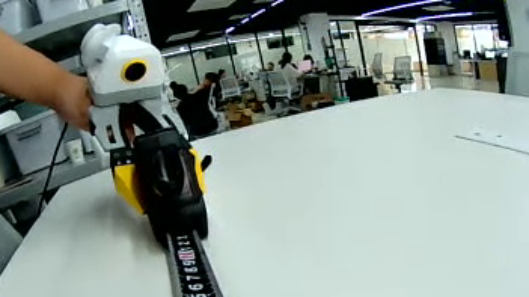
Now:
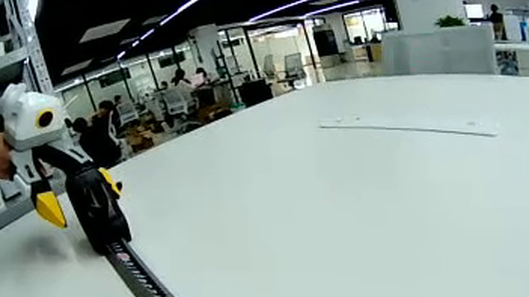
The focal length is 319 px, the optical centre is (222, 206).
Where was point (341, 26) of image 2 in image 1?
[451, 36]
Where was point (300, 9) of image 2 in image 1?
[413, 12]
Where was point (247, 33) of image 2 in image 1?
[358, 28]
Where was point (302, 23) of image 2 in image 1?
[413, 27]
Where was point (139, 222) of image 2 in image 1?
[220, 212]
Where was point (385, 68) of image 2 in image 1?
[506, 86]
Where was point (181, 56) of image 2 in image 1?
[290, 40]
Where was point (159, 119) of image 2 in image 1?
[260, 100]
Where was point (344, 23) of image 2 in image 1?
[455, 34]
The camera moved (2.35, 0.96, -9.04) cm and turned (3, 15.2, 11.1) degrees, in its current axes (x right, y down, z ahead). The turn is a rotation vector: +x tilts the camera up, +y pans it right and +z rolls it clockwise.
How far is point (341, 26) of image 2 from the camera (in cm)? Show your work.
In image 1: (451, 36)
Lens distortion: too large to triangulate
Depth ~ 497.9 cm
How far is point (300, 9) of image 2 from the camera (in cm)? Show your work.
In image 1: (413, 12)
Lens distortion: too large to triangulate
Depth ~ 501.7 cm
